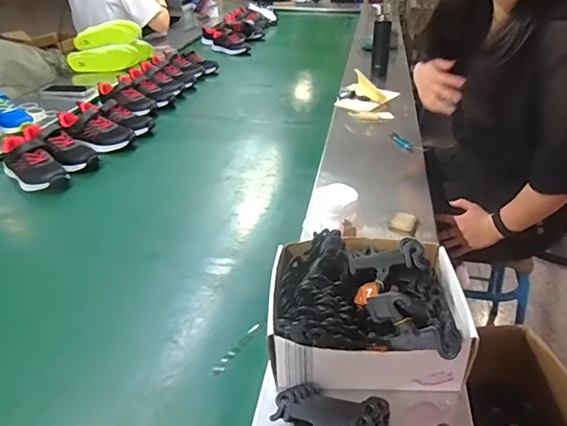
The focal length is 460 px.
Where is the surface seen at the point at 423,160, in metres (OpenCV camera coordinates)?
(0.338, -0.127, 1.089)

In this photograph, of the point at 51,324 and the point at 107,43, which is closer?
the point at 51,324

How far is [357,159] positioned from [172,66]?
2.891 feet

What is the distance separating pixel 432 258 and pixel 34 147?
0.906 metres

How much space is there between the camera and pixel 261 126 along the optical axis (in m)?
1.347

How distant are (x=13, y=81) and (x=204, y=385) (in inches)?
98.18

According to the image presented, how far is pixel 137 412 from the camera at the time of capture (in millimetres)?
581

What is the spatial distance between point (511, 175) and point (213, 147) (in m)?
0.730

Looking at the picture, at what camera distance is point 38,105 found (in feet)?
4.718

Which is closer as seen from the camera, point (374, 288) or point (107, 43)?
point (374, 288)

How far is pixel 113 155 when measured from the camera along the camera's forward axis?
1188 mm

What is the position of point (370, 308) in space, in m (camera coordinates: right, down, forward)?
(0.098, 0.106, 0.509)

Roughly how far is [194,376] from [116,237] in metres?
0.368

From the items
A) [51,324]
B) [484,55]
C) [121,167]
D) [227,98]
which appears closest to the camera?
[51,324]

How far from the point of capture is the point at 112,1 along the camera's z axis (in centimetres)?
215.8

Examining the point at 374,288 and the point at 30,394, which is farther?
the point at 30,394

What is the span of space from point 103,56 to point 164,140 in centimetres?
69.9

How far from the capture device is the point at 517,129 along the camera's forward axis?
86.0 cm

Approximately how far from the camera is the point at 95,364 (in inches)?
25.38

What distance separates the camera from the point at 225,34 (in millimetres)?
2164

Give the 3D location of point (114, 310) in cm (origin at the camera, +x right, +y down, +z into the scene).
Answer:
(-26.6, 15.3, 73.2)

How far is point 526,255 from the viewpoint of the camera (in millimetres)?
1059

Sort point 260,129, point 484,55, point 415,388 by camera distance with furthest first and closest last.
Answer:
1. point 260,129
2. point 484,55
3. point 415,388
